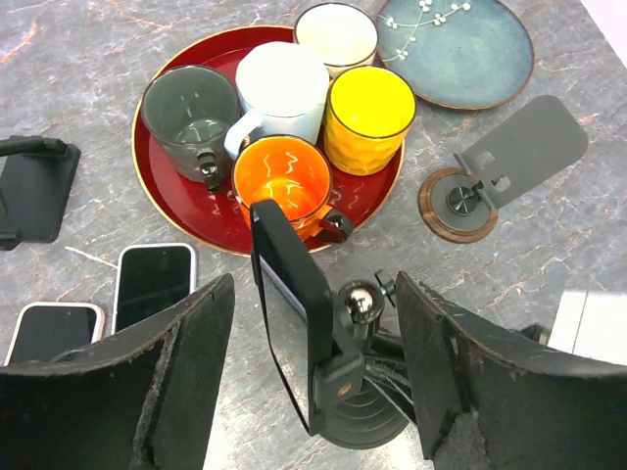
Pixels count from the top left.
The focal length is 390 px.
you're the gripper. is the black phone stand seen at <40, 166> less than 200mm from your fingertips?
no

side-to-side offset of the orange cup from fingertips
left by 37mm

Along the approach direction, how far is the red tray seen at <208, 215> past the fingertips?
about 199mm

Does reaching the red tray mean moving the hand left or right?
left

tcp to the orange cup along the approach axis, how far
about 229mm

